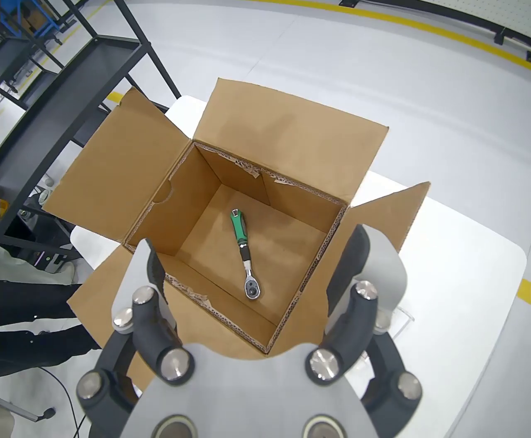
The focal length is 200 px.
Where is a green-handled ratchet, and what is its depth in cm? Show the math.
Location: (251, 288)
Opposite edges: (234, 209), (254, 299)
Size in the image = √((254 − 234)² + (299 − 209)²) = 92 px
Real size ≈ 19.5 cm
Distance = focal length × real size / size in the image = 200 × 19.5 / 92 = 42.4 cm
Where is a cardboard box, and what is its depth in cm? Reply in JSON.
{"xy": [288, 160], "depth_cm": 31.3}
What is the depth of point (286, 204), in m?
0.41
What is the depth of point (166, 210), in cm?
39.6
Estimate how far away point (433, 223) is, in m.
0.40
